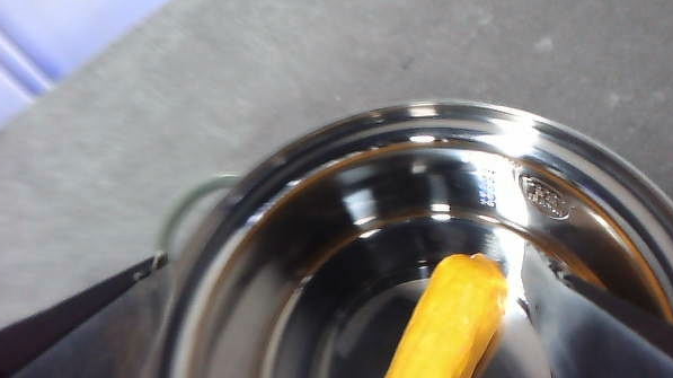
Operator: What move in the plane normal to the approach direction makes the tool tip face the yellow-orange corn at pixel (451, 341) head-on? Give it in mm. A rough figure will do. Answer in JSON. Count right and up as positive.
Robot: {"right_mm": 47, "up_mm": -90}
Operator: Suppose you drive the end effector forward by 43 mm. Would you still come up short of the yellow-orange corn at pixel (451, 341)? Answer in JSON.
Robot: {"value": true}
